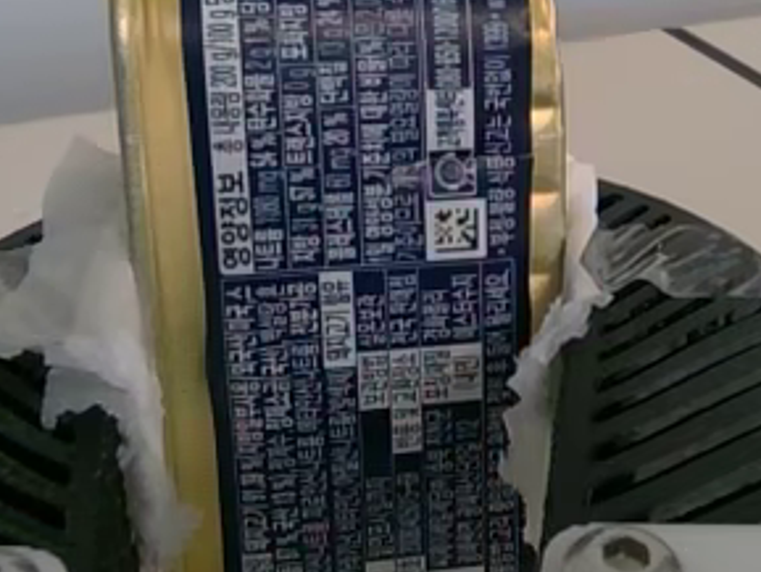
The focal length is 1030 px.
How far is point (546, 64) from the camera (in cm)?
10.7
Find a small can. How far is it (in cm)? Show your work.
Pixel: (343, 88)
Edges: (142, 290), (562, 253)
Span in pixels = √((562 − 142)² + (290 − 253)²) = 422 px
Real span ≈ 4.4 cm
Distance from the camera = focal length × real span / span in pixels = 1030 × 4.4 / 422 = 10.7 cm
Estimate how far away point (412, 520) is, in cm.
11.4
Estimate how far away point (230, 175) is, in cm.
10.3
